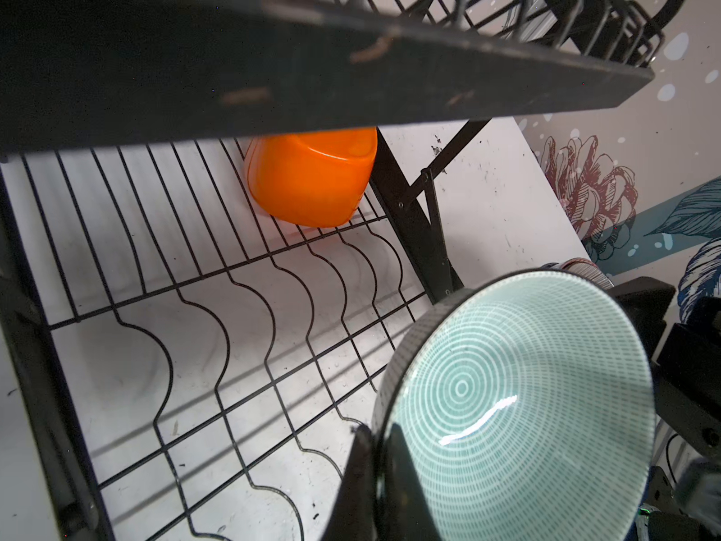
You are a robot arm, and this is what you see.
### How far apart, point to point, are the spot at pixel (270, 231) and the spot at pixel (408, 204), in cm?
approx. 13.5 centimetres

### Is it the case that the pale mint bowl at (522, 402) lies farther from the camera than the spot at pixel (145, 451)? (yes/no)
no

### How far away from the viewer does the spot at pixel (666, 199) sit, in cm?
approx. 50.1 centimetres

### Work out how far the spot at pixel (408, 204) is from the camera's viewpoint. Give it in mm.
approx. 304 millimetres

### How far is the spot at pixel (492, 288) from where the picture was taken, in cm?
approx. 9.5 centimetres

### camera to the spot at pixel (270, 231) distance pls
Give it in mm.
approx. 267 millimetres

